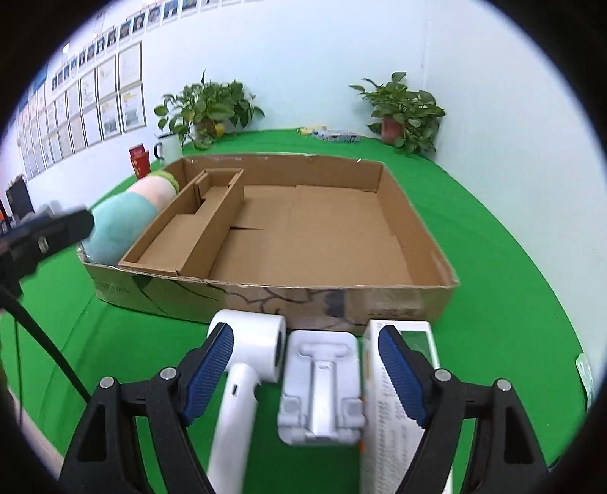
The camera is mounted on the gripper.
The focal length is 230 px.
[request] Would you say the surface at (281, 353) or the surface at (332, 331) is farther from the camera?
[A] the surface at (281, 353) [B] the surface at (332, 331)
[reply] B
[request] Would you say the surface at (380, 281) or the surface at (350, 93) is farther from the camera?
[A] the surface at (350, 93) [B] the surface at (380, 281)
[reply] A
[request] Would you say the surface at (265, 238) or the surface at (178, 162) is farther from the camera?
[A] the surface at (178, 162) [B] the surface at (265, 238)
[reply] A
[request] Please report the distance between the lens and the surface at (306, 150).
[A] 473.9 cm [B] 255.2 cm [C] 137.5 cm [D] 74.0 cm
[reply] D
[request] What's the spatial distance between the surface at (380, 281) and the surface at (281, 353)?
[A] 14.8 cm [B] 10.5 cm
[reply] A
